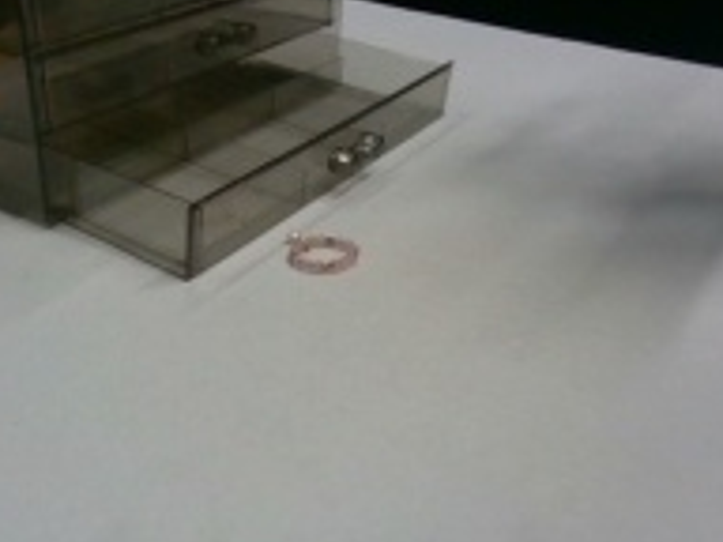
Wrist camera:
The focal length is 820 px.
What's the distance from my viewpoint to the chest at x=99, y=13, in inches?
12.6 in.
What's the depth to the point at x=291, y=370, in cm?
26.1 cm.
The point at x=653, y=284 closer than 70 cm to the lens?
Yes.
